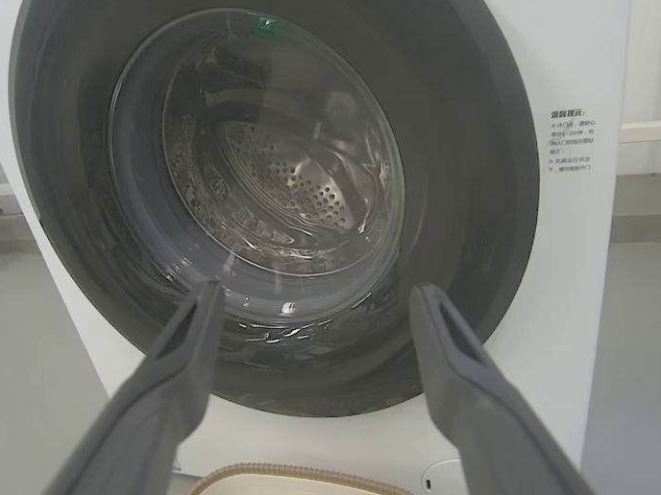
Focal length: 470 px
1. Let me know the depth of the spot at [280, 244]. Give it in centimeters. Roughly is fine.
51
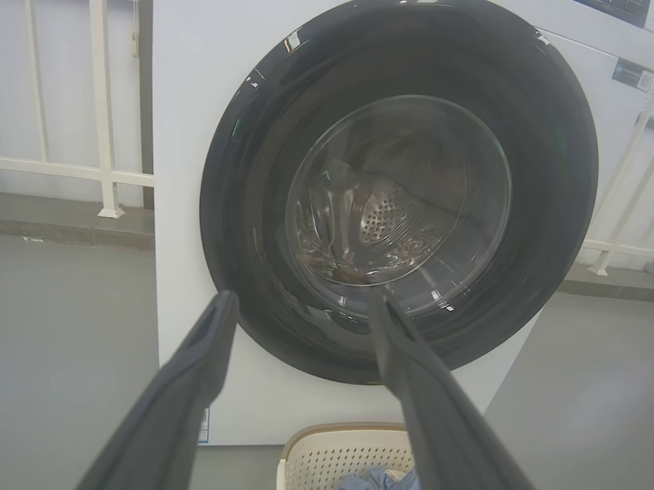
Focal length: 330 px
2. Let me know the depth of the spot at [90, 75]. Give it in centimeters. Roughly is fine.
110
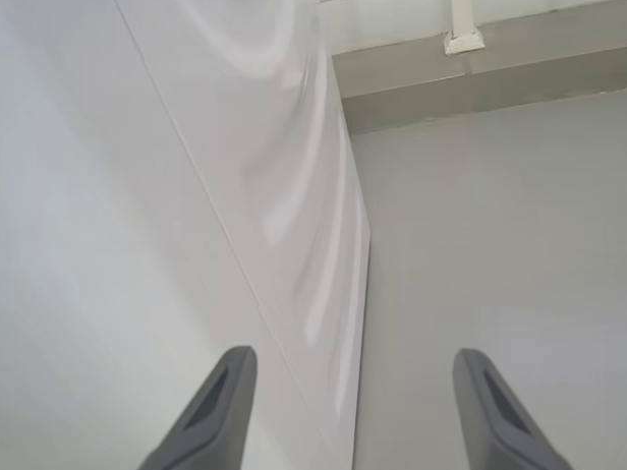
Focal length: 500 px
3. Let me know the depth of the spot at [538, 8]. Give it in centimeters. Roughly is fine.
112
